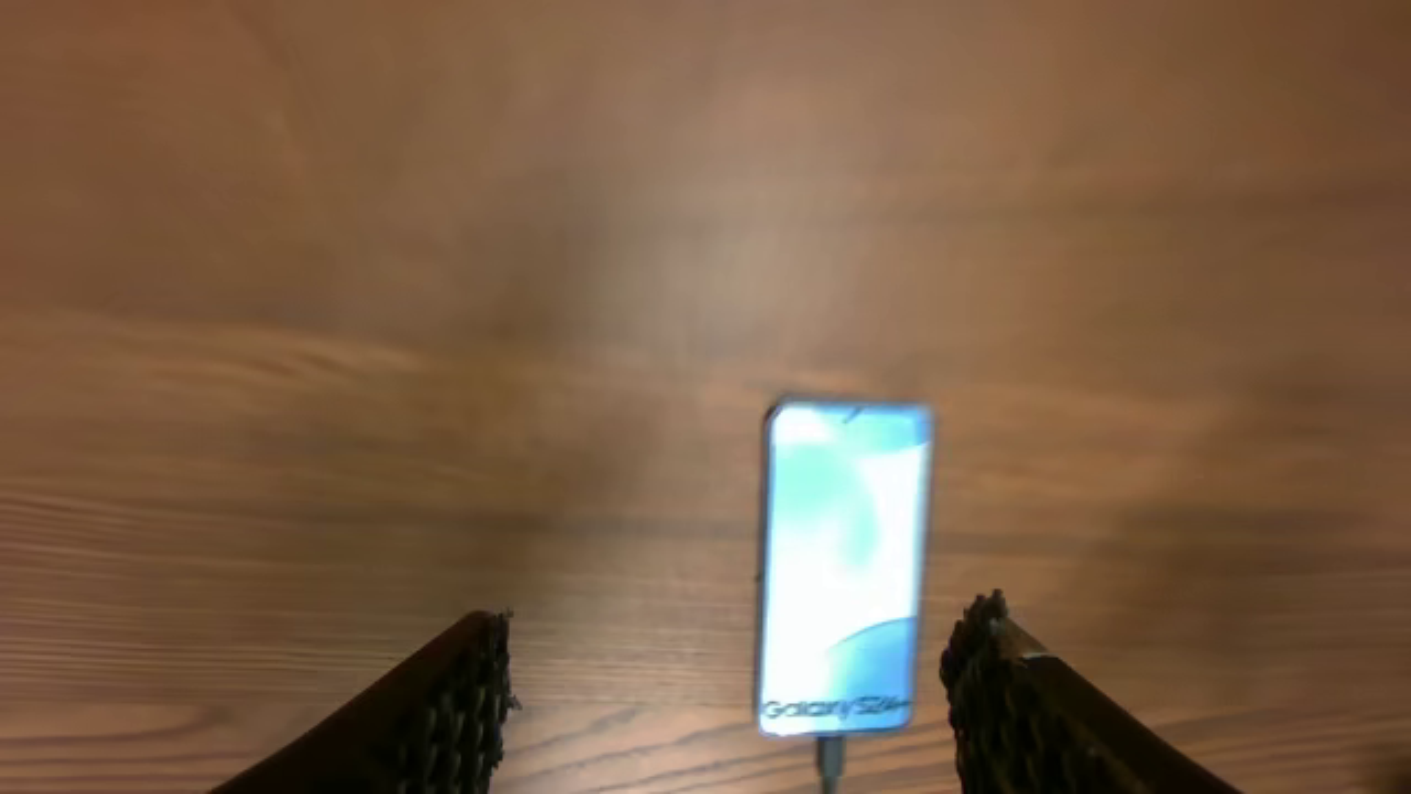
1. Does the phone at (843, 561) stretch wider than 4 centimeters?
yes
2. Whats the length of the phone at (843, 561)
15.7 centimeters
